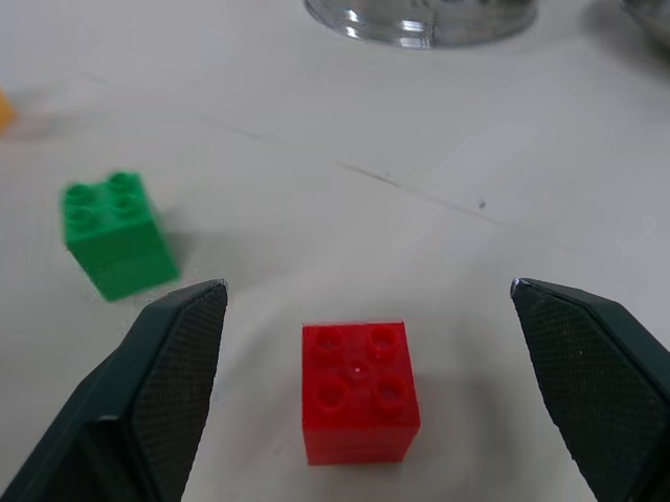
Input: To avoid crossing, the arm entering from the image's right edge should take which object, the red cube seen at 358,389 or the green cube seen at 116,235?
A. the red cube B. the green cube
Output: A
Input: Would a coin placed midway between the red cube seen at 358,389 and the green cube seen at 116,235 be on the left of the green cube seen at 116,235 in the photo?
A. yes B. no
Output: B
